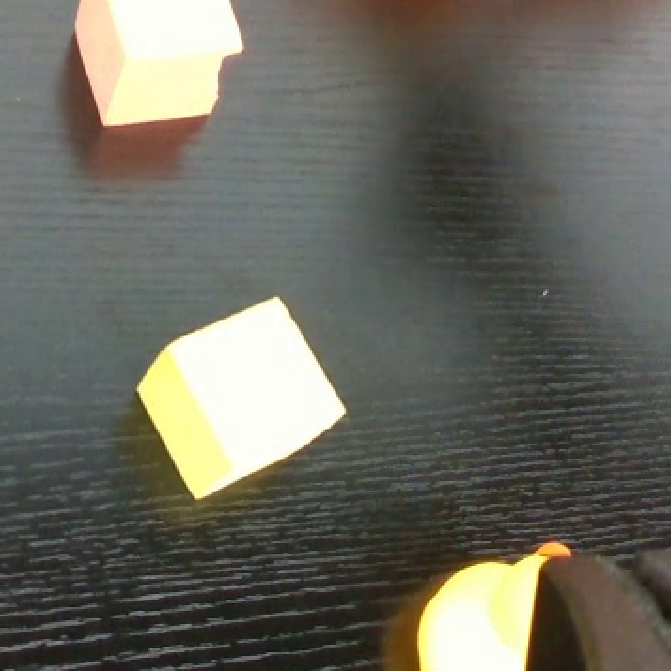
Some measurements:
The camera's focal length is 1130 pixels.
(1) Let's figure out how wide the yellow cube at pixel (237, 393) is. Roughly is fine. Reply in plain English.
Solution: Maybe 2 in.
(2) Give me the range from the camera to the yellow cube at pixel (237, 393). Roughly is fine. Reply in plain English.
Solution: I'd say 12 in.
